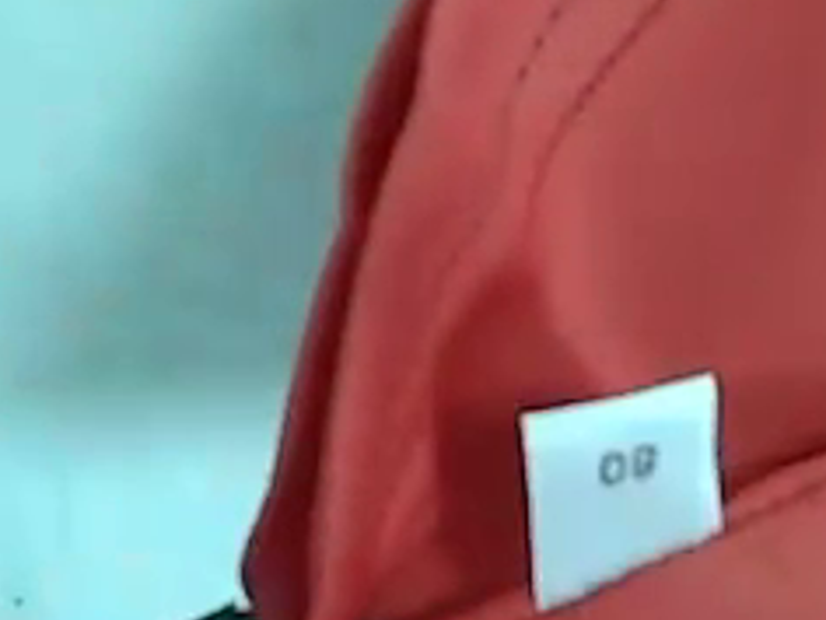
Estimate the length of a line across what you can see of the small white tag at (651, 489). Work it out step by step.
Physical span ≈ 2.0 cm
Opposite edges: (530, 498), (718, 485)
Span in pixels = √((718 - 530)² + (498 - 485)²) = 188 px
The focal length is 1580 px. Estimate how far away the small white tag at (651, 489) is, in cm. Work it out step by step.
Distance from the camera = focal length · physical span / span in pixels = 1580 · 2.0 / 188 = 16.8 cm
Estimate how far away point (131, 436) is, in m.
0.172
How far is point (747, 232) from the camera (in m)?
0.153
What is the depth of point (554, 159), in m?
0.148
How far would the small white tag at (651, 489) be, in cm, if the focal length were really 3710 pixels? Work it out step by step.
Distance from the camera = focal length · physical span / span in pixels = 3710 · 2.0 / 188 = 39.5 cm
